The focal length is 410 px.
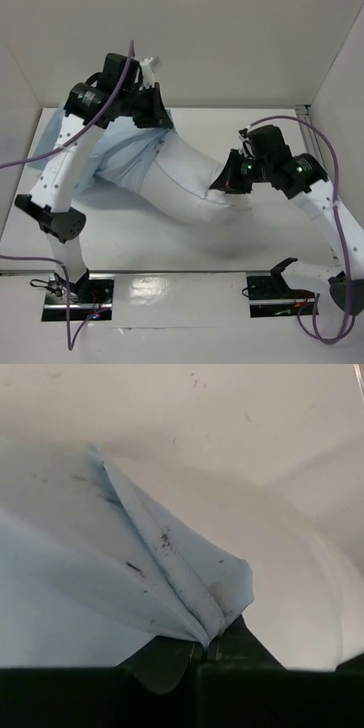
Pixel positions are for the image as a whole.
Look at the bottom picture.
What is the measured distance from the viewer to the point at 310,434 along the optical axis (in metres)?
0.605

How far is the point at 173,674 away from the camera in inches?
2.91

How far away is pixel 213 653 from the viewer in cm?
8.6

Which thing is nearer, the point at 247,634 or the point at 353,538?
the point at 247,634

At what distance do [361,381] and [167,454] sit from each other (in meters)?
0.376

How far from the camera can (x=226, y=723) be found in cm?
3.1

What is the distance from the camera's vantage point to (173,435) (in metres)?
0.516

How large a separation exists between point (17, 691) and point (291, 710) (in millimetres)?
22

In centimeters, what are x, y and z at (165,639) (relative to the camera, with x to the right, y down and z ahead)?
(-0.4, 2.2, 9.7)

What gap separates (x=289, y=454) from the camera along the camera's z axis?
592 millimetres

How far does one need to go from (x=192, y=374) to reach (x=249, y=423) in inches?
3.95

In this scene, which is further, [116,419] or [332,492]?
[332,492]

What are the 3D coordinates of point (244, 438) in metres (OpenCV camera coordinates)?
(0.086, -0.150, 0.558)

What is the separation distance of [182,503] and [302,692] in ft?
1.480

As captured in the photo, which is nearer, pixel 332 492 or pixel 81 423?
pixel 81 423

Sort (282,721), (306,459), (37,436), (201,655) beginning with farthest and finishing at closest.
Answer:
(306,459), (37,436), (201,655), (282,721)

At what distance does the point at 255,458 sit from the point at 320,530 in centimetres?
16.1

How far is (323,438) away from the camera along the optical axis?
616mm

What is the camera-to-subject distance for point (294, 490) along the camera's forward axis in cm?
59.9

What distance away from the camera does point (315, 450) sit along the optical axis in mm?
611

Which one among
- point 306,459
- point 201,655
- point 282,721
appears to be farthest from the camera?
point 306,459

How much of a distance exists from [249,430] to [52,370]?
256mm

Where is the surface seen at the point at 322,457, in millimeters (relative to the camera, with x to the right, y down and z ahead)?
(220, -140, 618)
